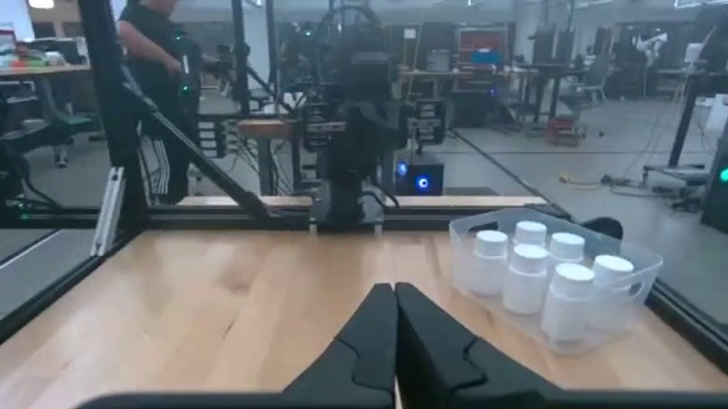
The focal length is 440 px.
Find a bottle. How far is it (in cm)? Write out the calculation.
Location: (523, 292)
Opposite edges: (521, 314), (530, 245)
Apparent span = √((530 - 521)² + (314 - 245)²) = 70 px
Actual span ≈ 7.6 cm
Depth = focal length · actual span / apparent span = 440 · 7.6 / 70 = 47.8 cm
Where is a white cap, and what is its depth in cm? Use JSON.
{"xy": [491, 240], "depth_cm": 50.7}
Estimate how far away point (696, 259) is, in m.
2.69
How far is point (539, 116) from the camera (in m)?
4.63
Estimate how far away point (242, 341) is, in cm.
45.3
